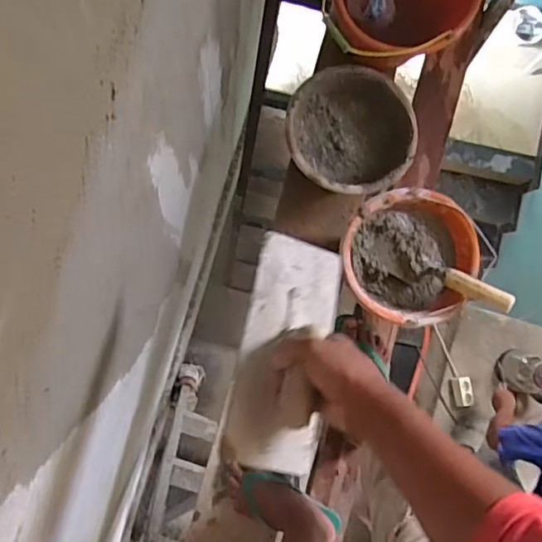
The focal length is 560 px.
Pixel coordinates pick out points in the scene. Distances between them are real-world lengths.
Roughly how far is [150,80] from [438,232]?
70.8cm

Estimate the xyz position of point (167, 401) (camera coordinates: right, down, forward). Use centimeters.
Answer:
(-42.1, 53.3, 229.9)

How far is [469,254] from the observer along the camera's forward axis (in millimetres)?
1059

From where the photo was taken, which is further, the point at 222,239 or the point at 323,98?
the point at 222,239

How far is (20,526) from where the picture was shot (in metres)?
0.556

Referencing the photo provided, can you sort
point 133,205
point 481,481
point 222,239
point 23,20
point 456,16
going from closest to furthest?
point 23,20
point 481,481
point 133,205
point 456,16
point 222,239

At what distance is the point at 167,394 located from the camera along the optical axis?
225.1 cm

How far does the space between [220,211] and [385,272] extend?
1250 mm

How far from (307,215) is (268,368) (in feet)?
2.090

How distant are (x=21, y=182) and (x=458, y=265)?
2.987ft

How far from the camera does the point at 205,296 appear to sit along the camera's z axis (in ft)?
8.089

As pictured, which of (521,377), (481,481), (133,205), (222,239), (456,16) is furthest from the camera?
(222,239)

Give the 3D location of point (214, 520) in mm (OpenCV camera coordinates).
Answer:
(-115, 508, 1145)

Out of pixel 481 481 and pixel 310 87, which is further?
pixel 310 87

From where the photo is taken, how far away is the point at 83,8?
356 mm

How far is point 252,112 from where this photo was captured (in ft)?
5.428

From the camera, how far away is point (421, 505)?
45.7cm

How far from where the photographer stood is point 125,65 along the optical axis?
0.459 m

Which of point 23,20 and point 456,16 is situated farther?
point 456,16

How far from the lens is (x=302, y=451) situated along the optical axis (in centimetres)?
62.8

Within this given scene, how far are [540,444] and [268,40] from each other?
1283 millimetres

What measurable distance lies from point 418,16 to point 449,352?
4.682 feet

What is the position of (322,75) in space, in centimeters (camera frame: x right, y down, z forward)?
(10.0, -37.8, 108.6)
